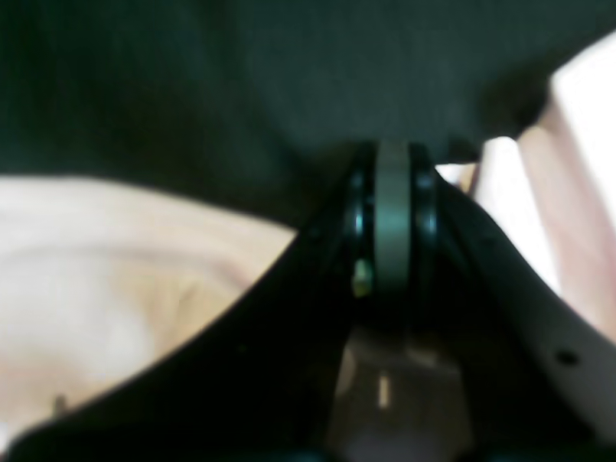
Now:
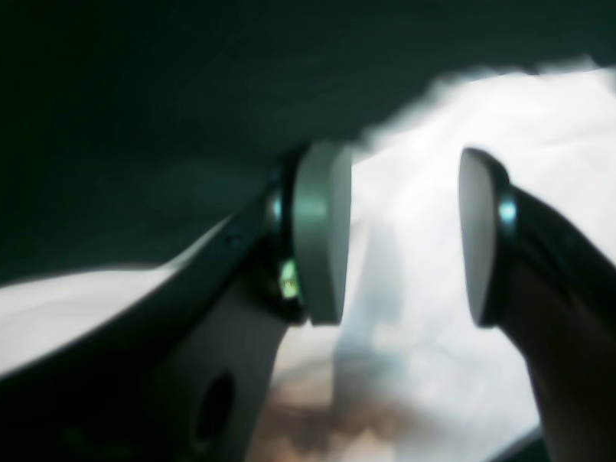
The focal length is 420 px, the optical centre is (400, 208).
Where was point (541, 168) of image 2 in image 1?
out of view
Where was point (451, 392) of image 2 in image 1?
out of view
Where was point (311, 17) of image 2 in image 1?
out of view
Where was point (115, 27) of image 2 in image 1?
out of view
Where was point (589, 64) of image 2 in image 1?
out of view
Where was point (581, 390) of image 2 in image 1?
on the gripper
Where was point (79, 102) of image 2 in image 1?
out of view
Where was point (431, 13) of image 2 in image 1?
out of view
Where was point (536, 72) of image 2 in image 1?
out of view
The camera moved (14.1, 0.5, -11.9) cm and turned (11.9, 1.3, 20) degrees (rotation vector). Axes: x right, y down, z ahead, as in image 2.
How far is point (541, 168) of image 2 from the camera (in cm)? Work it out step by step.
In image 1: out of view, so can't triangulate
Estimated depth ≈ 24.1 cm
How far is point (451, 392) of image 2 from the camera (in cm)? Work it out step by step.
In image 1: out of view, so can't triangulate
Estimated depth ≈ 23.3 cm
